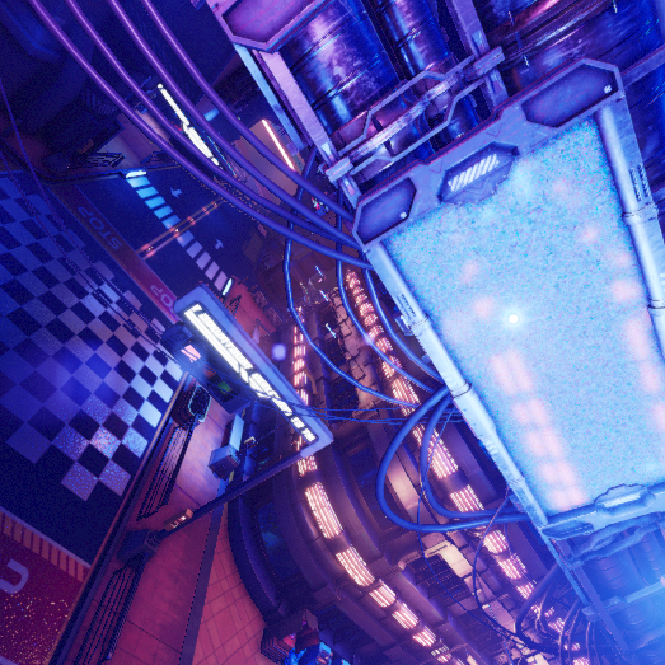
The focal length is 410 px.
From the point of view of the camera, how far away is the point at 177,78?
20.7 metres

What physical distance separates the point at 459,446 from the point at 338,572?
22.6 ft

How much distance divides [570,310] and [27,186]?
2181 centimetres

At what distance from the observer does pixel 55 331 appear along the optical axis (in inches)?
580

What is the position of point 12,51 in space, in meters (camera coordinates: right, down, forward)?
(-13.20, -11.53, 17.05)

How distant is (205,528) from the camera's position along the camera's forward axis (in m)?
15.4

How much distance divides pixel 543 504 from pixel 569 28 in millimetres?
7239

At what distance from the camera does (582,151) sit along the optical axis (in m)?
4.62

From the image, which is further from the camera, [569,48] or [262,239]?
[262,239]

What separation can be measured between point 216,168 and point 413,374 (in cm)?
1266

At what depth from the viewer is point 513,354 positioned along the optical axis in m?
5.93

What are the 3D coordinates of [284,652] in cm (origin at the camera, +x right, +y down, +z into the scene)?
(-175, 1160, 1433)

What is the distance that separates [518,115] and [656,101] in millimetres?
2189

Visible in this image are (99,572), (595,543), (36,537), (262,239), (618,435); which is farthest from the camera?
(262,239)

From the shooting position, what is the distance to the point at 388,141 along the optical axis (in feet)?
18.2

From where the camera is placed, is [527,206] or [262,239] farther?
[262,239]

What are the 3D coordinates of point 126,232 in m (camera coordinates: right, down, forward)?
(-12.02, -5.81, 23.85)

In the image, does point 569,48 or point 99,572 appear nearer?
point 569,48

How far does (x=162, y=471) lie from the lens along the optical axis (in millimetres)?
14642

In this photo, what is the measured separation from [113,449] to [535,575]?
16.8 metres

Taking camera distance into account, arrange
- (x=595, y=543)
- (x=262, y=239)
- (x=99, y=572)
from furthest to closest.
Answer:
(x=262, y=239) → (x=99, y=572) → (x=595, y=543)

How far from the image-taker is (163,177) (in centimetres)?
3546

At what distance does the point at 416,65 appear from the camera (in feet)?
19.7
